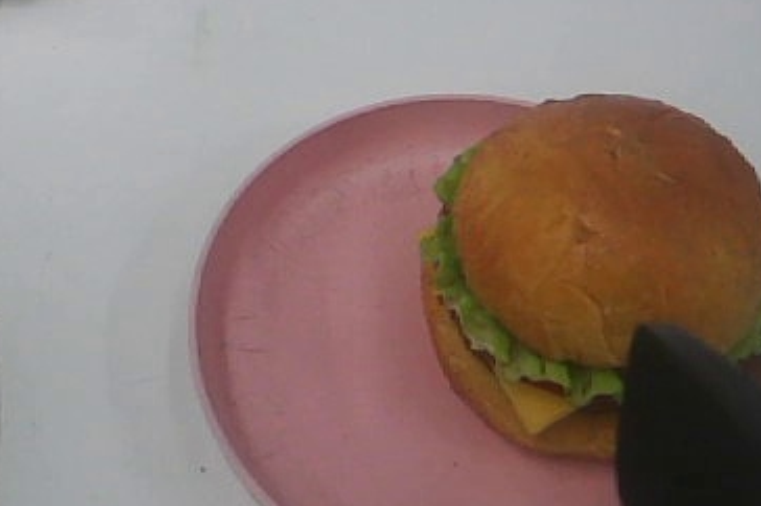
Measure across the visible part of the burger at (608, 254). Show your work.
Real span ≈ 12.3 cm
Endpoints: (443, 369), (746, 159)
Span in the image = √((746 − 443)² + (369 − 159)²) = 369 px
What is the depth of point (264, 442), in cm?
36.7
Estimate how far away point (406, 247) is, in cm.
42.2
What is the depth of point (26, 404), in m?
0.39
